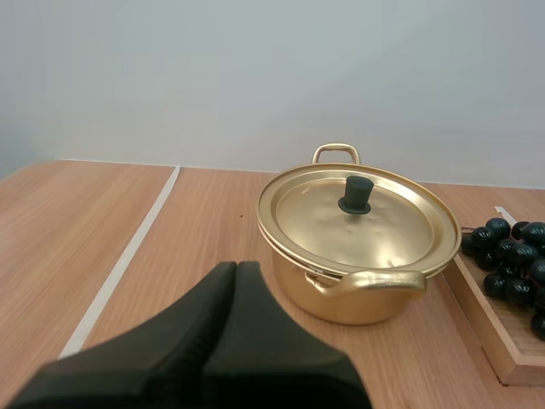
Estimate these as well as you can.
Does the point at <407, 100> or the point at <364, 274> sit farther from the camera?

That's the point at <407, 100>.

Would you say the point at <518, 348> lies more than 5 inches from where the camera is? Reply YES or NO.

YES

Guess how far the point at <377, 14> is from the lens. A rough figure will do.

15 inches or so.

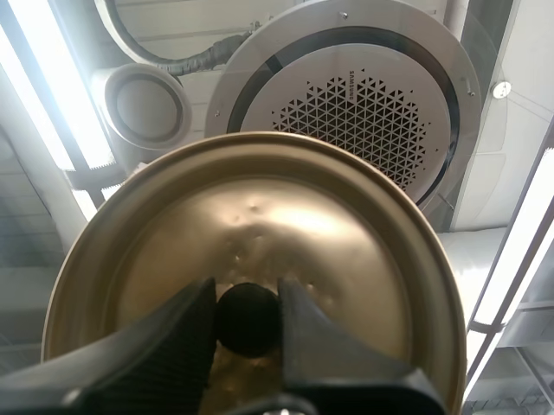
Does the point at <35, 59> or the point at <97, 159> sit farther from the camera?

That's the point at <97, 159>.

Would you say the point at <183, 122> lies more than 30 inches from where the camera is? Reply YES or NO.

YES

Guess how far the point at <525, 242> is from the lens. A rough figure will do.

57 inches or so.

